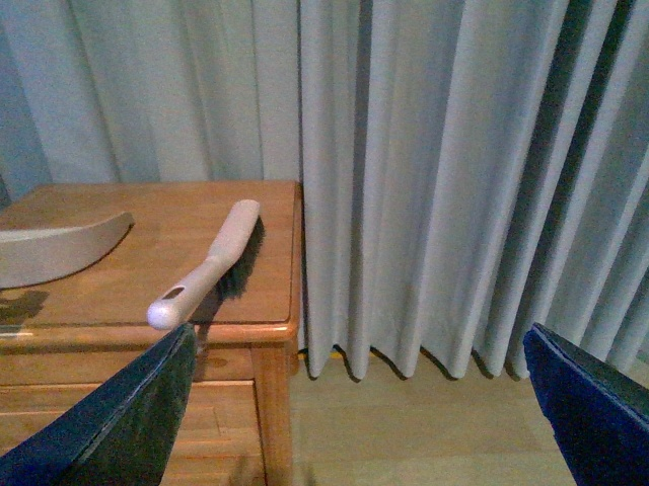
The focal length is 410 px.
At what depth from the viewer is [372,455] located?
0.887 meters

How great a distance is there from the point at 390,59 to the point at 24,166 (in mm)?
699

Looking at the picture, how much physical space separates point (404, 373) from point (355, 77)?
0.736 meters

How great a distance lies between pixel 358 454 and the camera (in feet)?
2.919

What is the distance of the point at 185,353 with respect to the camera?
9.4 centimetres

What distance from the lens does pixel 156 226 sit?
0.621 m

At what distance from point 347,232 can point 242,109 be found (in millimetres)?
319

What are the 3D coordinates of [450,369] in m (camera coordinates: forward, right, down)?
(1.035, 0.324, 0.312)

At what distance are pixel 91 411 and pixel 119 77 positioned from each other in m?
0.779

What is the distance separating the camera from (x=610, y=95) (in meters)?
0.653

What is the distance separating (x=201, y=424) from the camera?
50.5cm

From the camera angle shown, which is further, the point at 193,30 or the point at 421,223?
the point at 421,223

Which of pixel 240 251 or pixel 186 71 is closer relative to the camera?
pixel 240 251

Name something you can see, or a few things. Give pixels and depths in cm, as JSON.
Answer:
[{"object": "brush", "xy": [208, 265], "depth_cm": 38.6}]

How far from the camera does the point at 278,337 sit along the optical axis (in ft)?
1.410

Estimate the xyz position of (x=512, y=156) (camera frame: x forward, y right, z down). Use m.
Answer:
(0.715, 0.334, -0.163)

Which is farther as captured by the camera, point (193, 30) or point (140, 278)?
point (193, 30)

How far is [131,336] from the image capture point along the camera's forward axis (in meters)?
0.427
